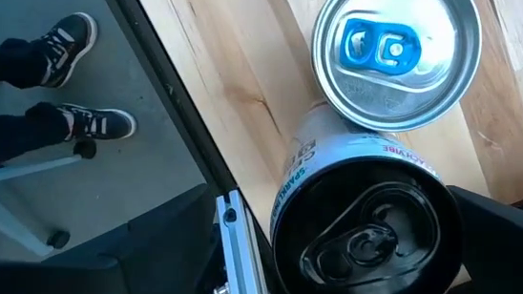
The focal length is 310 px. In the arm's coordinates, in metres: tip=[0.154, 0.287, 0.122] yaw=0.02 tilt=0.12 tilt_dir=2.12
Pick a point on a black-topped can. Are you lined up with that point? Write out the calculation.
Black-topped can: at (363, 224)
Spot straight below the gripper: (336, 195)
Offset right in the picture ~ 0.007 m
Offset up in the picture ~ 0.001 m
Picture right, in the arm's axes = (cos(yaw), sin(yaw)) = (cos(0.02), sin(0.02)) = (1.000, 0.020)
Picture up, in the arm's axes = (-sin(yaw), cos(yaw)) = (-0.020, 1.000)
Move = offset right * picture right + offset up * picture up = 0.007 * (1.000, 0.020) + 0.001 * (-0.020, 1.000) = (0.007, 0.001) m
New position = tip + move = (0.154, 0.287) + (0.007, 0.001) = (0.161, 0.288) m
Length of the move = sqrt(0.007**2 + 0.001**2) = 0.007 m
Lined up (within 0.02 m)? 0.007 < 0.02, so yes
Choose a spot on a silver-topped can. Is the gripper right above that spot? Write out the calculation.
Silver-topped can: at (396, 49)
Spot straight below the gripper: (336, 195)
Offset right in the picture ~ 0.017 m
Offset up in the picture ~ 0.050 m
Picture right, in the arm's axes = (cos(yaw), sin(yaw)) = (cos(0.02), sin(0.02)) = (1.000, 0.020)
Picture up, in the arm's axes = (-sin(yaw), cos(yaw)) = (-0.020, 1.000)
Move = offset right * picture right + offset up * picture up = 0.017 * (1.000, 0.020) + 0.050 * (-0.020, 1.000) = (0.016, 0.050) m
New position = tip + move = (0.154, 0.287) + (0.016, 0.050) = (0.170, 0.337) m
Length of the move = sqrt(0.016**2 + 0.050**2) = 0.052 m
Lined up (within 0.02 m)? 0.052 >= 0.02, so no
